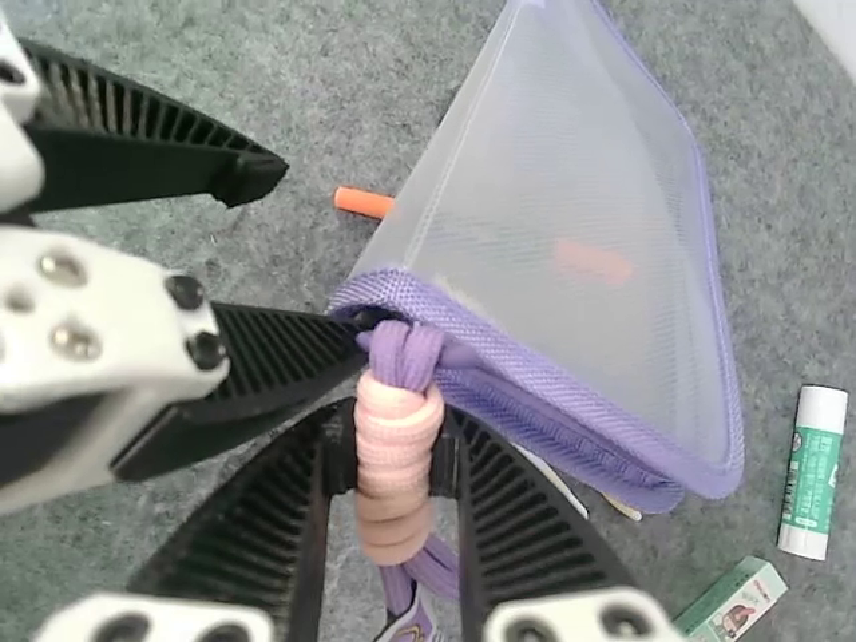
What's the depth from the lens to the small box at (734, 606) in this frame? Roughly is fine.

About 28 centimetres.

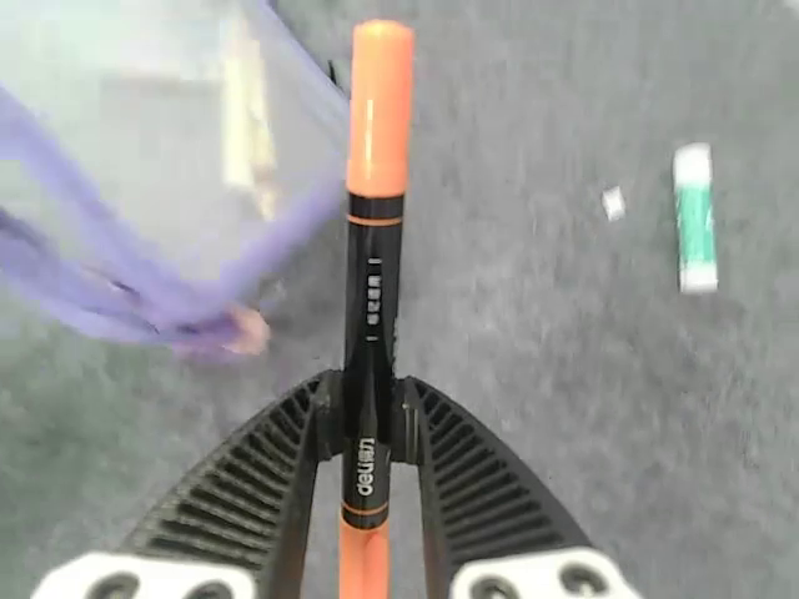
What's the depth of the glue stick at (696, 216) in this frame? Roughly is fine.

About 33 centimetres.

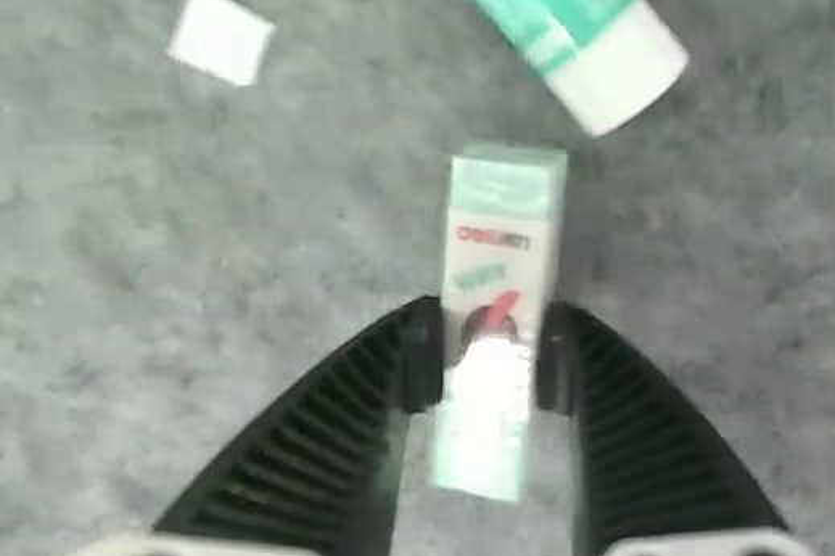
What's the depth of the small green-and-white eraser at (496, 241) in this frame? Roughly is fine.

About 12 centimetres.

